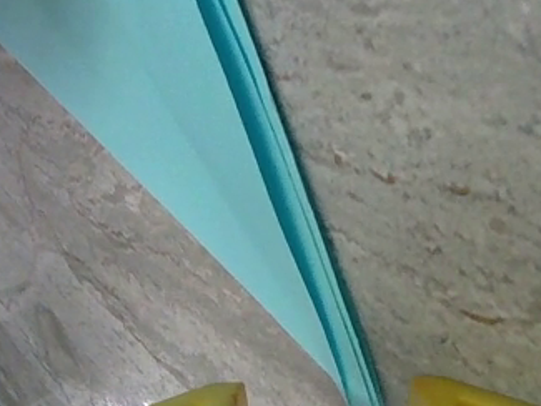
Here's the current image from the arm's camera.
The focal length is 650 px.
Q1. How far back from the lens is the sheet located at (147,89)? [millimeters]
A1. approx. 116 millimeters

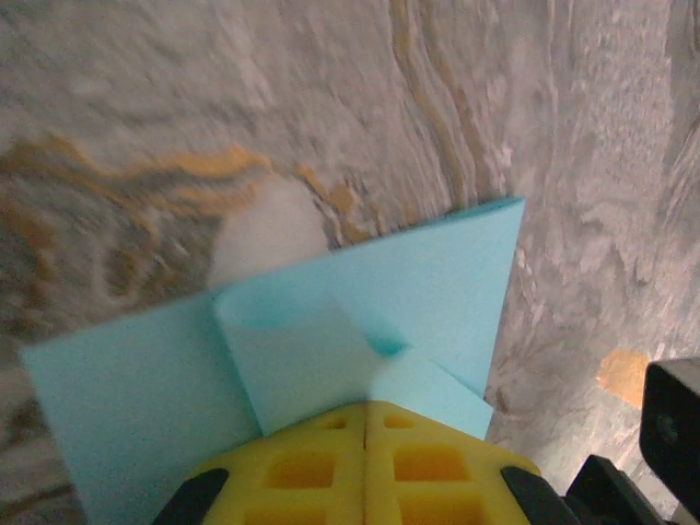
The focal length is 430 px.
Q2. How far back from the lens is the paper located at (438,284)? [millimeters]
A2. approx. 98 millimeters

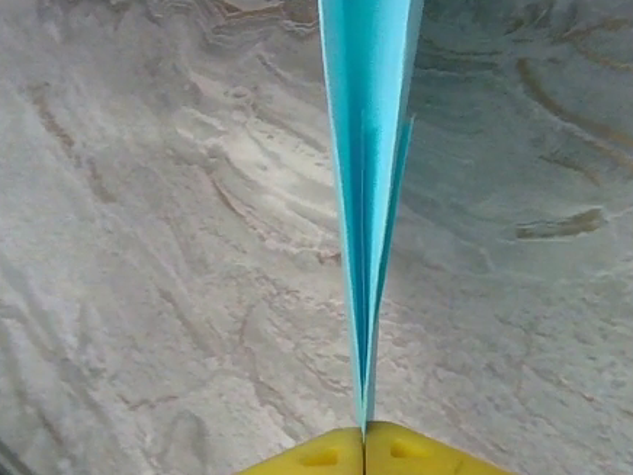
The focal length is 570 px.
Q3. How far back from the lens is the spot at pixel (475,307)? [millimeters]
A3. approx. 167 millimeters

